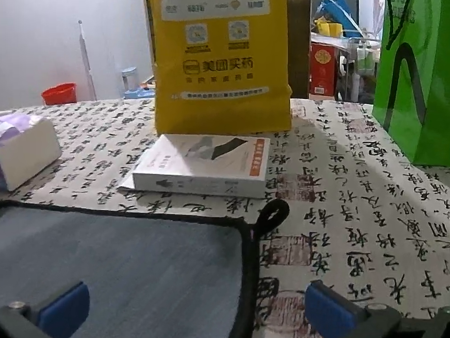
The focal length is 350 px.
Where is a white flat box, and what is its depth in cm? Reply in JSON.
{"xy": [203, 165], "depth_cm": 33.5}
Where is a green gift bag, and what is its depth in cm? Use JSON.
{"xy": [437, 55], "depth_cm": 27.2}
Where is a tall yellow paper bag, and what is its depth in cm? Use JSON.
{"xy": [220, 23], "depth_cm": 33.5}
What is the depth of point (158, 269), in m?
0.239
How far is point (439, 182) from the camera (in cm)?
31.4
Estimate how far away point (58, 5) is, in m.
2.360
